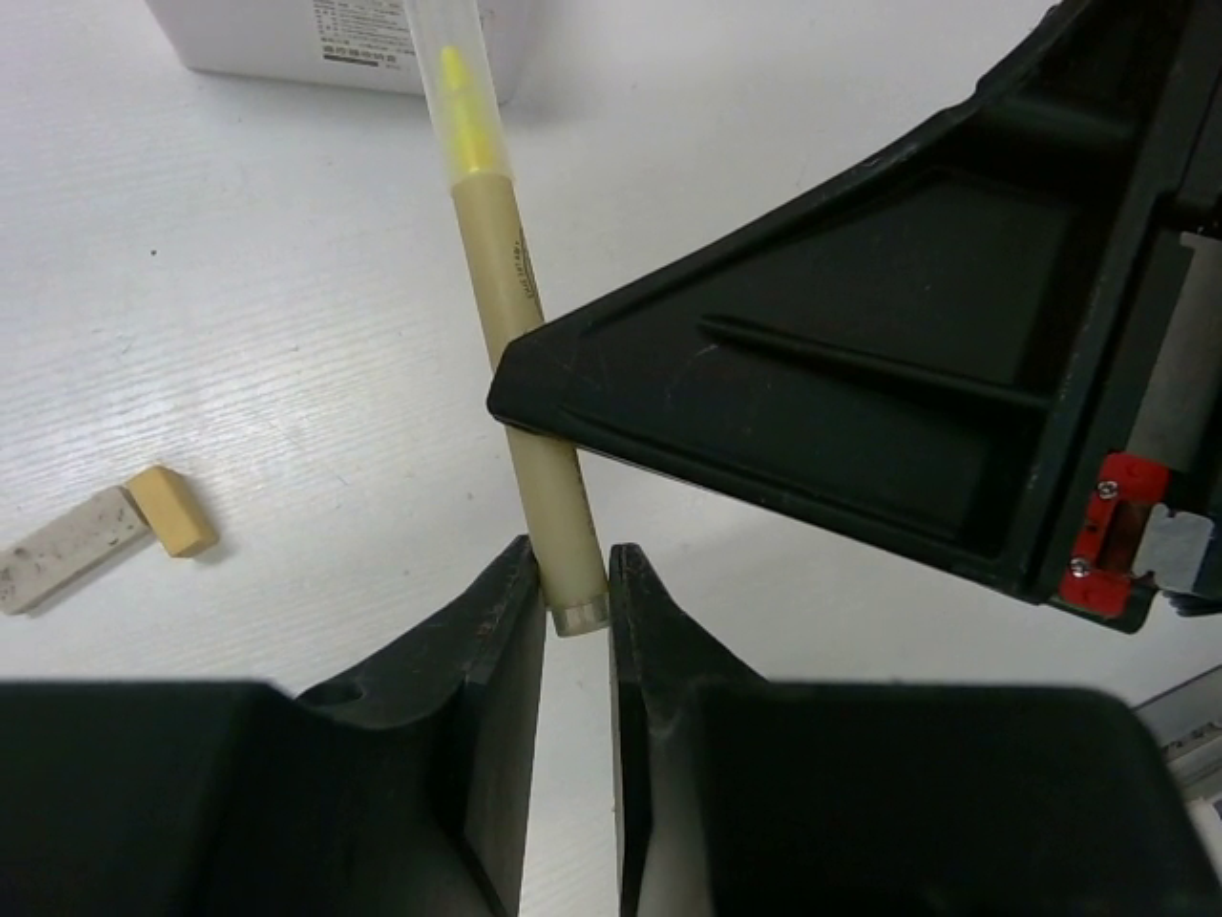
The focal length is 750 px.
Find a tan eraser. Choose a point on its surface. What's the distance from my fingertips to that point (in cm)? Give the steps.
Where the fingertips would meet: pixel (575, 555), depth ≈ 14.9 cm
Tan eraser: pixel (167, 505), depth ≈ 26.5 cm
Forward = object depth - fingertip depth = 26.5 - 14.9 = 11.6 cm
Right of the fingertips ≈ -15.1 cm
Down from the fingertips ≈ -0.5 cm
Distance = √(forward² + right² + down²) = √(11.6² + (-15.1)² + (-0.5)²) = 19.0 cm
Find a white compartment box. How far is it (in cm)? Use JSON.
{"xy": [337, 42], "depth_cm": 29.3}
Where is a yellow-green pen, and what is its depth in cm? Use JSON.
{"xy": [447, 37], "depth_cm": 13.3}
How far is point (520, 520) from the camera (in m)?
0.31
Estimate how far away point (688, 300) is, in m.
0.11
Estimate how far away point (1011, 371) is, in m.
0.10
